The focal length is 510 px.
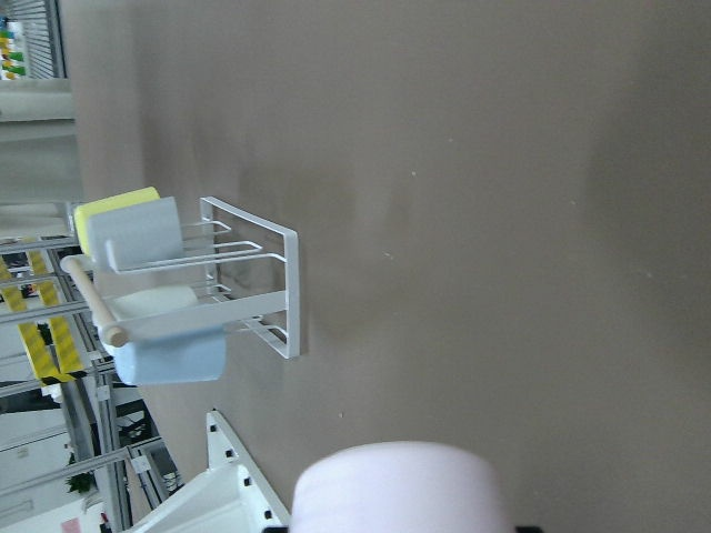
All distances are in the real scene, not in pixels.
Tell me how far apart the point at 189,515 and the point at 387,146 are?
0.58 meters

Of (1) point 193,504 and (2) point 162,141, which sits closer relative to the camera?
(1) point 193,504

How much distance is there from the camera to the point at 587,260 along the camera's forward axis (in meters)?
0.25

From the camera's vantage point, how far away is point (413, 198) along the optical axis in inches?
13.66

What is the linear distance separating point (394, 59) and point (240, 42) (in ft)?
0.83

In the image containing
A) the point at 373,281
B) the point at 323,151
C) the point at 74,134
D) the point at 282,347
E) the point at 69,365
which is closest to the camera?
the point at 373,281

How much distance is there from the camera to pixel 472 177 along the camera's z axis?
0.30m

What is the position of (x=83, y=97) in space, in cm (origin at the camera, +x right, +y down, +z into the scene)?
(-70.7, -43.5, 132.8)

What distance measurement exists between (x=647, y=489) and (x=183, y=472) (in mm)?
1007

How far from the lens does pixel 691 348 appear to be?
0.22 metres

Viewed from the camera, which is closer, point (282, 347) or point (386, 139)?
point (386, 139)

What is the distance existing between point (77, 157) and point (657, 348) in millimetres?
2194

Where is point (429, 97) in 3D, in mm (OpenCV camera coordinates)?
(45, -105, 321)

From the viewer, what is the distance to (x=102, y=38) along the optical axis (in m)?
1.04

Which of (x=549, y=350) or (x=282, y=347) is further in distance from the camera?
(x=282, y=347)

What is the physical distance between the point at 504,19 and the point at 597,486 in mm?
248

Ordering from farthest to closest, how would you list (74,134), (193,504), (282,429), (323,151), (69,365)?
1. (69,365)
2. (74,134)
3. (193,504)
4. (282,429)
5. (323,151)

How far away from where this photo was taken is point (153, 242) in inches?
19.17

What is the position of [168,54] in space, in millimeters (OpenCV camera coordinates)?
(-263, -294, 718)

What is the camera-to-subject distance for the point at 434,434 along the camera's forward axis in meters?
0.37

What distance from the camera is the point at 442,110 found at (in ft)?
1.03

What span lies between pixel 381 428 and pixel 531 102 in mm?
279

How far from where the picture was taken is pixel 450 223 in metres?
0.32
